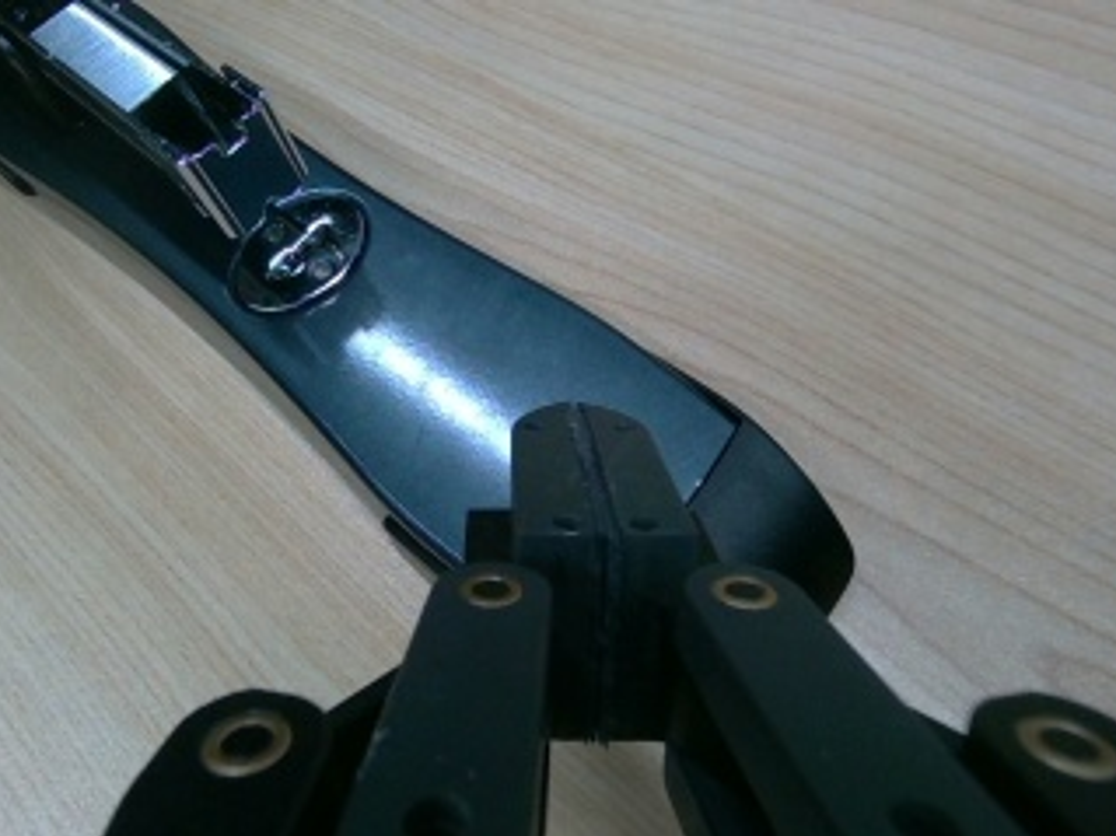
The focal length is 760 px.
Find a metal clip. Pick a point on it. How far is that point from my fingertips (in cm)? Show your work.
Where the fingertips would meet: at (569, 463), depth ≈ 11.2 cm
Metal clip: at (295, 246), depth ≈ 13.9 cm
Forward = object depth - fingertip depth = 13.9 - 11.2 = 2.7 cm
Right of the fingertips ≈ -4.8 cm
Down from the fingertips ≈ -3.8 cm
Distance = √(forward² + right² + down²) = √(2.7² + (-4.8)² + (-3.8)²) = 6.7 cm
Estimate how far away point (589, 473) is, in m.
0.088
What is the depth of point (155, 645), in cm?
13.1
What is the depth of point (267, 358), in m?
0.137
